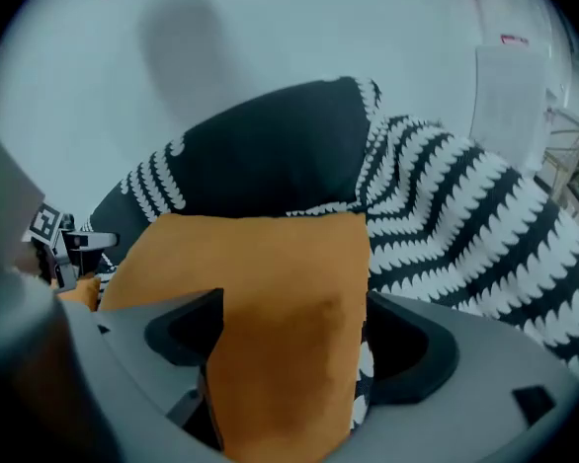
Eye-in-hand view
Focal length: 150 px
Find the depth of the surface at (228, 114).

Close to 25.2 cm.

Estimate the distance between the camera and the surface at (255, 164).

I'd estimate 32.0 cm.

need distance the surface at (259, 86) to the surface at (255, 164)

My estimate is 21.6 cm.

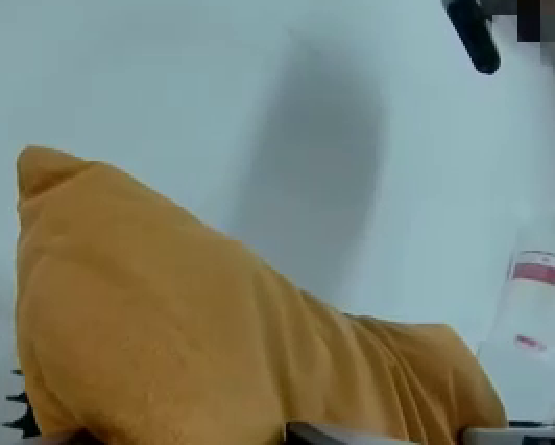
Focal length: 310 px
Find the depth of the surface at (362, 270).

Close to 46.9 cm.

Estimate the distance between the camera and the surface at (94, 141).

I'd estimate 23.0 cm.

need distance the surface at (57, 115) to the surface at (437, 176)

My estimate is 61.4 cm.

